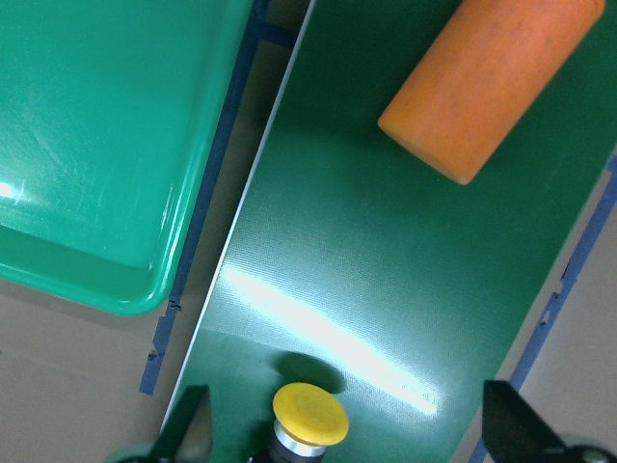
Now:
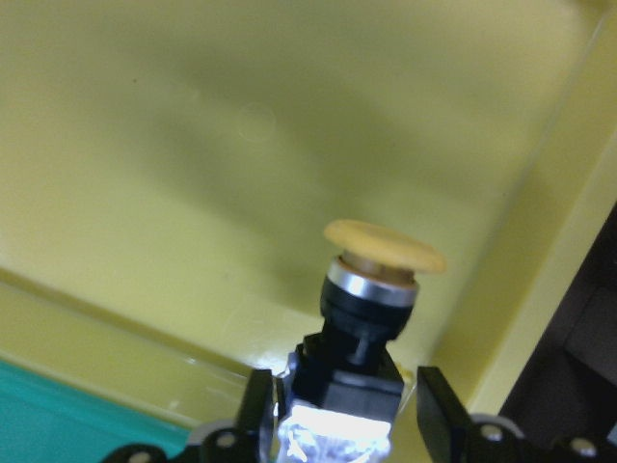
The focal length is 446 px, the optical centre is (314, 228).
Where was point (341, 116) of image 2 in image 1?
out of view
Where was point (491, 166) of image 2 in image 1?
out of view
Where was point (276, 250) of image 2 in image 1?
out of view
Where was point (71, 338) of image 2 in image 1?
out of view
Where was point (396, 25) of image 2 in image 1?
out of view
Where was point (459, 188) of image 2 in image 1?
out of view
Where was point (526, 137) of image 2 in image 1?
out of view
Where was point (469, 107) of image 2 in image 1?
out of view
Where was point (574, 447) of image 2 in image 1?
on the gripper
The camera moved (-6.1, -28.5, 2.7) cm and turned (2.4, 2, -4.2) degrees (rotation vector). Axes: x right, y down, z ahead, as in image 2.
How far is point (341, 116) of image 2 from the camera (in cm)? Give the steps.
Match in image 1: out of view, so can't triangulate
Depth: about 18.3 cm
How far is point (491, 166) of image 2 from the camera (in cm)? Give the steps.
Match in image 1: out of view, so can't triangulate
Depth: about 18.9 cm
